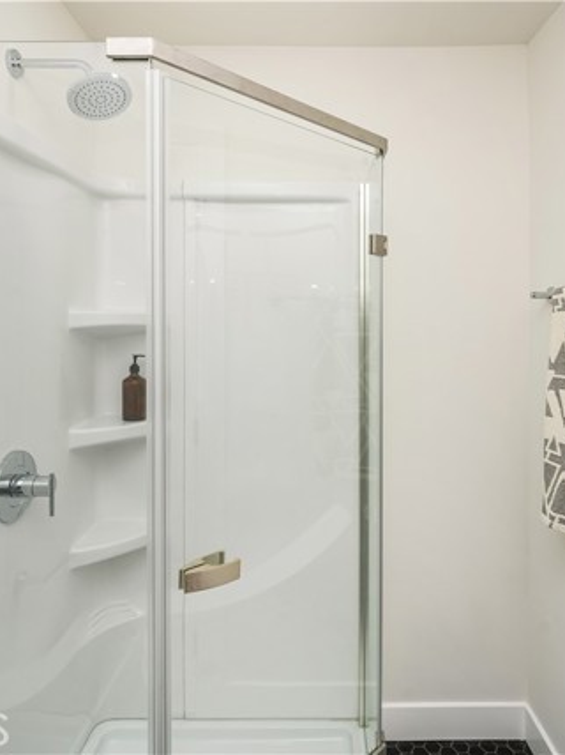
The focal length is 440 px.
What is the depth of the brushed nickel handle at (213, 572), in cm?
85.3
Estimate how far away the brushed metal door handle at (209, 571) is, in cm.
85.3
